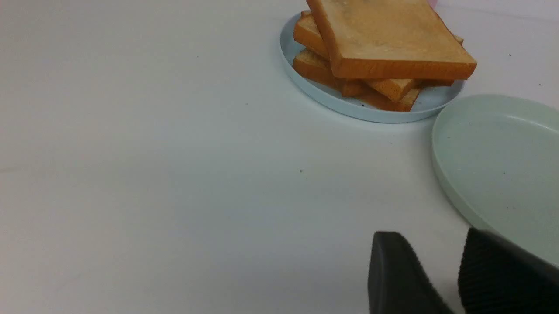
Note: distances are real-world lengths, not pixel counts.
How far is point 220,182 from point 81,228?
0.294ft

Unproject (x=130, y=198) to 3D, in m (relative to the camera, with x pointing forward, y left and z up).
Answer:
(0.255, 0.097, -0.024)

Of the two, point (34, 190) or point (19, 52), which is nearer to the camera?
point (34, 190)

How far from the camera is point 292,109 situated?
0.341 m

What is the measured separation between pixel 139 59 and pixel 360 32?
0.650 ft

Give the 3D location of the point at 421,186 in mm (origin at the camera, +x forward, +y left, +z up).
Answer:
(299, -106, -18)

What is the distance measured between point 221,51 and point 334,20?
11.8cm

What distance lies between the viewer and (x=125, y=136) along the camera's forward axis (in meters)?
0.292

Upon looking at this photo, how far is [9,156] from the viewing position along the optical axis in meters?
0.265

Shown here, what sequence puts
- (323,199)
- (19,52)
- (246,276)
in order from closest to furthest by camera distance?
(246,276), (323,199), (19,52)

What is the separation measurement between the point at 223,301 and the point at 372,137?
18.4 centimetres

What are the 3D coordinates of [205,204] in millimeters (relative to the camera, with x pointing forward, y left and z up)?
(260, 50, -28)

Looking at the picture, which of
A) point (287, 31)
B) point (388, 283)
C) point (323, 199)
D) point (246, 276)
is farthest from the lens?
point (287, 31)

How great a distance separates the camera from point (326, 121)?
0.337 m

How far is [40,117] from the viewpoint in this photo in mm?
294

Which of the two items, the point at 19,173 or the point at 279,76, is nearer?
the point at 19,173

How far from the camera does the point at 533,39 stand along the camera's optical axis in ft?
1.677

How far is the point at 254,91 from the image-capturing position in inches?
13.83

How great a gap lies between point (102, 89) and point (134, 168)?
94mm

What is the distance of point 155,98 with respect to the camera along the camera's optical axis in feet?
1.070

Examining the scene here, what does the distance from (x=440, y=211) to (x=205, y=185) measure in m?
0.168

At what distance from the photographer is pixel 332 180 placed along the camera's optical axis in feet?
0.952
